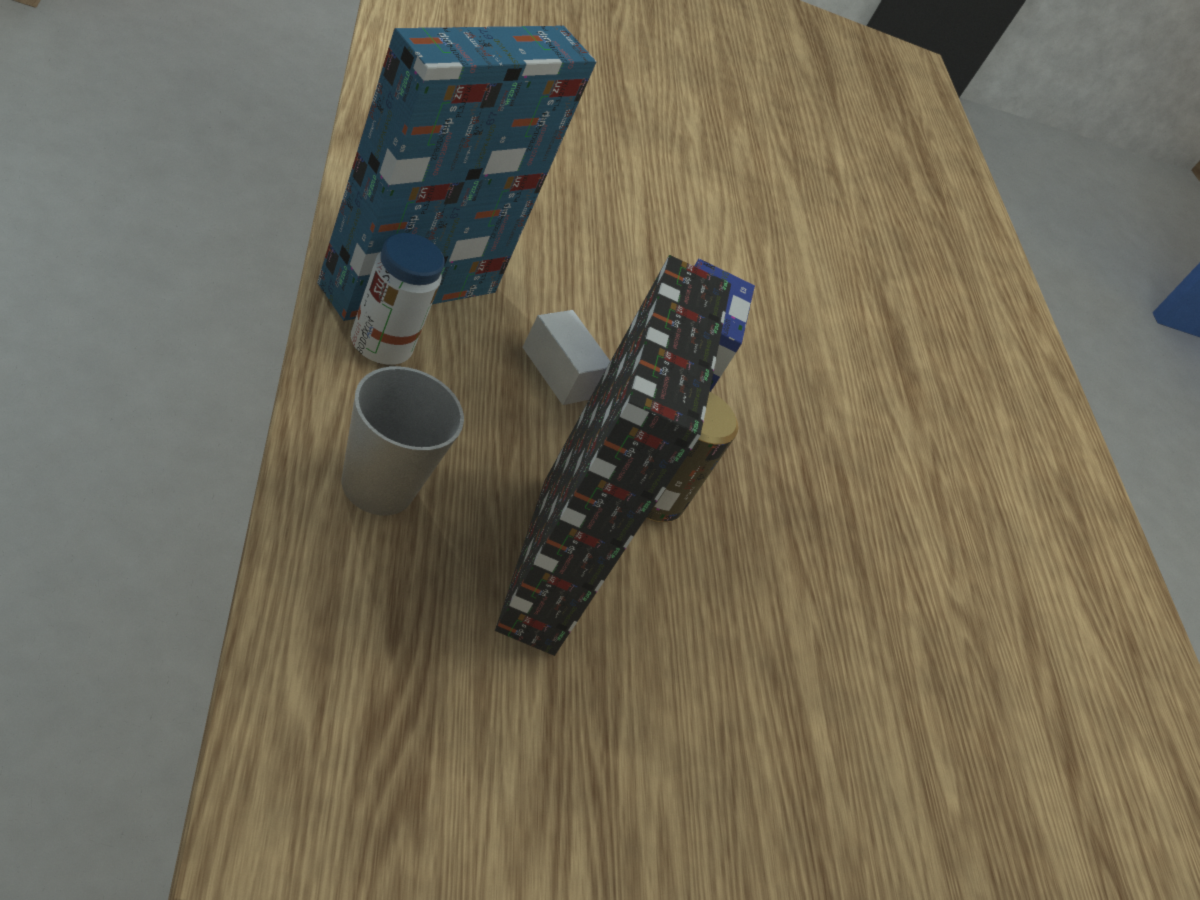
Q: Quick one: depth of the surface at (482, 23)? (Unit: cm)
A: 165 centimeters
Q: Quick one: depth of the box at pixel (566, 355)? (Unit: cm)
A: 120 centimeters
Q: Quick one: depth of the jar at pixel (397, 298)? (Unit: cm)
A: 109 centimeters
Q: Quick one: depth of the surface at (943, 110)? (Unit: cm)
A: 206 centimeters
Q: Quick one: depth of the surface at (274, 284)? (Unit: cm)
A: 219 centimeters
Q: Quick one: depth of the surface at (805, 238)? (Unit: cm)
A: 161 centimeters
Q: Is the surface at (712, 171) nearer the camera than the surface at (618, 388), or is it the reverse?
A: the surface at (618, 388)
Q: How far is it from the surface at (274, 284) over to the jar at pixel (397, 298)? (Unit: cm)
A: 118 centimeters
